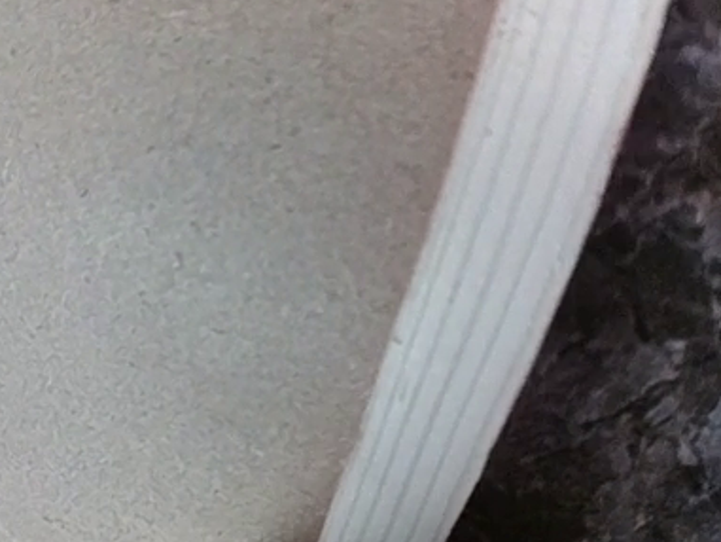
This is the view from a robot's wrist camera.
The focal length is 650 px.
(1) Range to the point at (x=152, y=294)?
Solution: 3.6 inches.
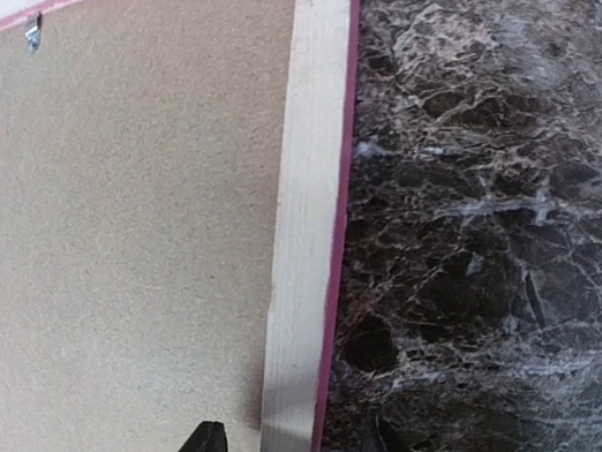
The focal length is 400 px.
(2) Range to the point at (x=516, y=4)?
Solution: 3.7 inches.
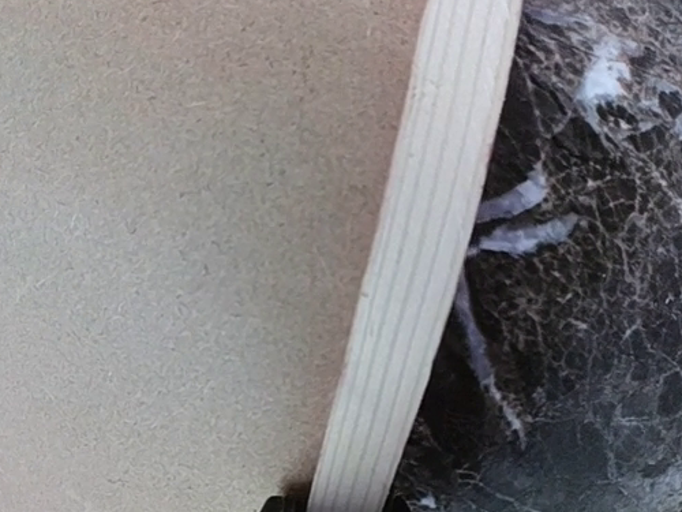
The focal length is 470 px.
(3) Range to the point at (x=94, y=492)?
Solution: 4.3 inches.
